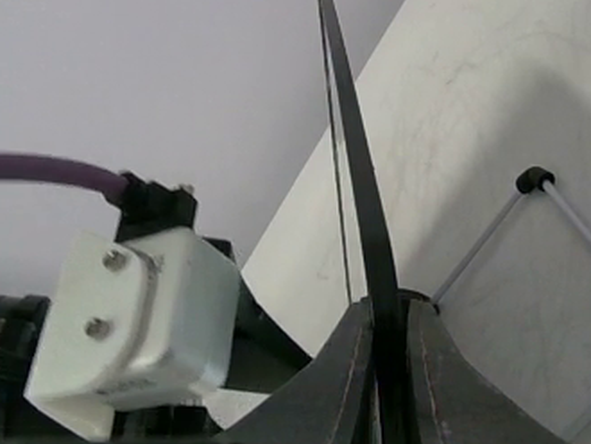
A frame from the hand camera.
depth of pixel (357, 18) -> about 833 mm
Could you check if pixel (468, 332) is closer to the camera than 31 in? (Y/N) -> Y
